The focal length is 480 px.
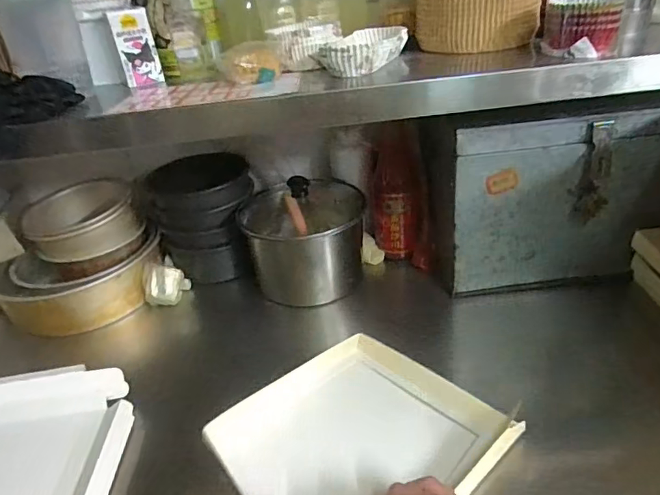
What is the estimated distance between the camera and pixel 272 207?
79.9cm

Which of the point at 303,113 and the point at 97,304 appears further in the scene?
the point at 303,113

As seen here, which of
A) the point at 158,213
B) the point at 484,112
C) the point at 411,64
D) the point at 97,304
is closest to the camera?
the point at 484,112

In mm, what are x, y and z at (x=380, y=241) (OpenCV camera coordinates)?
(82, -9, 784)

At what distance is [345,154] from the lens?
0.780 m

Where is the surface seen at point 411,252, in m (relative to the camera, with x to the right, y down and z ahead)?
(0.130, 0.007, 0.766)

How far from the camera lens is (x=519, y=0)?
555 mm

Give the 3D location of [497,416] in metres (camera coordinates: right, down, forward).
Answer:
(0.172, 0.173, 0.490)

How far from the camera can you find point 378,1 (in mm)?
676

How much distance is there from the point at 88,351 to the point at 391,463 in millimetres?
515

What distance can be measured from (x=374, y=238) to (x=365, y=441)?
1.187 ft

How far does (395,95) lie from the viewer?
0.523 metres

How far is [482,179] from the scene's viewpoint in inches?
23.70

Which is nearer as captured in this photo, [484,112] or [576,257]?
[484,112]

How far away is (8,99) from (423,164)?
547 millimetres

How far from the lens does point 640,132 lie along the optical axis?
581mm

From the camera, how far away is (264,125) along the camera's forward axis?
0.824m

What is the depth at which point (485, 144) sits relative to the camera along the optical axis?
1.894 feet

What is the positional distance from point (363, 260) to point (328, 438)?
1.074 feet

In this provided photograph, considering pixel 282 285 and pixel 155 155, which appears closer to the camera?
pixel 282 285

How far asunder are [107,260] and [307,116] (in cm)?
39.2

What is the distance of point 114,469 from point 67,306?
11.30 inches

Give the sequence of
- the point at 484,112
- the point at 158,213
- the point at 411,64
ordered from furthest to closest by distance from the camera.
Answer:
1. the point at 158,213
2. the point at 411,64
3. the point at 484,112
